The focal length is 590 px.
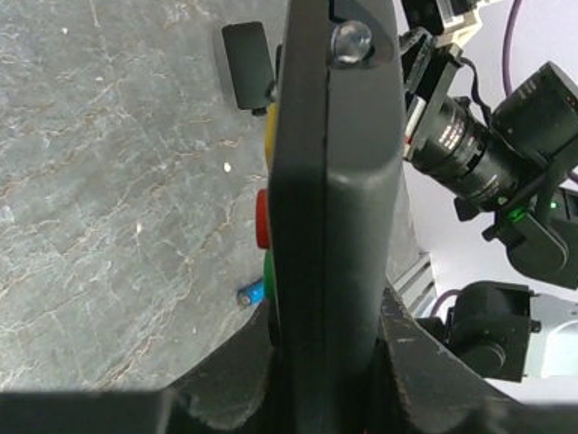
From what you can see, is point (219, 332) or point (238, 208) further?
point (238, 208)

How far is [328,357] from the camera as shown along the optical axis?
82mm

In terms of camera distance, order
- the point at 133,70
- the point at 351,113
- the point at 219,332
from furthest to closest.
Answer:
the point at 219,332 > the point at 133,70 > the point at 351,113

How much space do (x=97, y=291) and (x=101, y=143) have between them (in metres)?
0.069

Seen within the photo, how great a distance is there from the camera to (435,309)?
83.2 centimetres

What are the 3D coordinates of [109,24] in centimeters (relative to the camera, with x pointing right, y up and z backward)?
(-8.9, 9.6, -30.1)

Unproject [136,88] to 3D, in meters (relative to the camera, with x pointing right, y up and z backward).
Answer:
(-0.079, 0.067, -0.314)

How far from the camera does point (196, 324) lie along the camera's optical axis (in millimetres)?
329

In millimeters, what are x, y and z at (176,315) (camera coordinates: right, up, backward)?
(-58, -52, -315)

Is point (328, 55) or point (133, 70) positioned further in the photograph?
point (133, 70)

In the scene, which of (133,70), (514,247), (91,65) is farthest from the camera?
(514,247)

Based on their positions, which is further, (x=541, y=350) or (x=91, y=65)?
(x=541, y=350)

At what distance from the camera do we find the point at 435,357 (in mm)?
89

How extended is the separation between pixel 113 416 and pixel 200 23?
37.3cm

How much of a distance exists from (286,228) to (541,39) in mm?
783

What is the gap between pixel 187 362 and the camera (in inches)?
12.49

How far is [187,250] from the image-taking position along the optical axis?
33.2cm

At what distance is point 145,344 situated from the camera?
291 millimetres

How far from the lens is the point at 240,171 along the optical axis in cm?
39.8

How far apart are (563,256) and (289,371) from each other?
15.93 inches

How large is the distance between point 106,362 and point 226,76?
8.25 inches

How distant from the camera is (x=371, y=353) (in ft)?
0.286

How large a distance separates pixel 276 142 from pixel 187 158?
28.5cm
